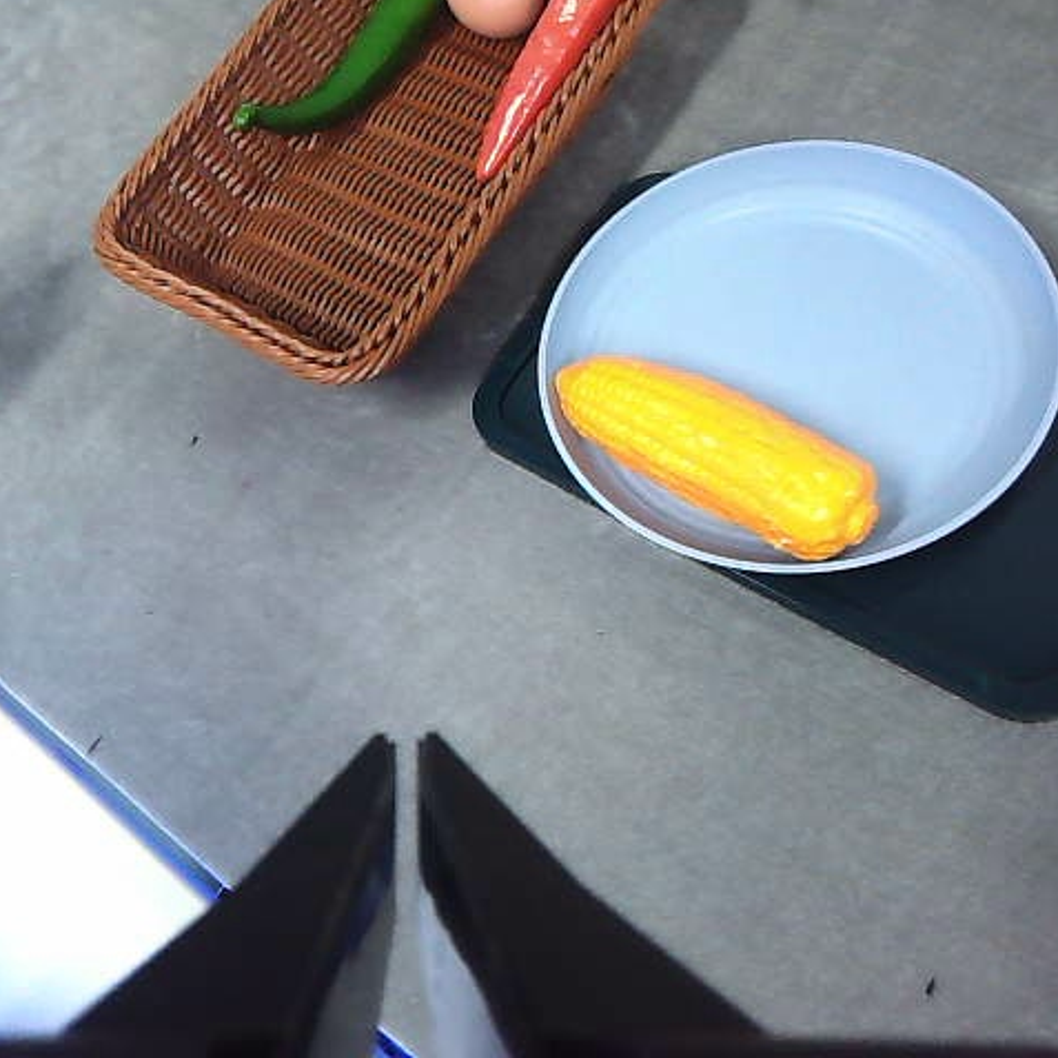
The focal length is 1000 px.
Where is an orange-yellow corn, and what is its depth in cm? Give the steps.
Pixel: (717, 455)
Edge pixels: (562, 369), (870, 527)
Apparent size = √((870 - 562)² + (527 - 369)²) = 346 px
True size ≈ 13.7 cm
Depth = focal length × true size / apparent size = 1000 × 13.7 / 346 = 39.6 cm
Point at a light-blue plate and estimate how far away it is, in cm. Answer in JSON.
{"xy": [830, 262], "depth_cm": 43.8}
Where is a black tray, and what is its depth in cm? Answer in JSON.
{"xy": [1005, 637], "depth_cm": 36.5}
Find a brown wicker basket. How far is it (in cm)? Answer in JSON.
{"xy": [316, 240], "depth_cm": 53.8}
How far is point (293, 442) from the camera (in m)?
0.500
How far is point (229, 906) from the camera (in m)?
0.081
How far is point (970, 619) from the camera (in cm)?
37.1
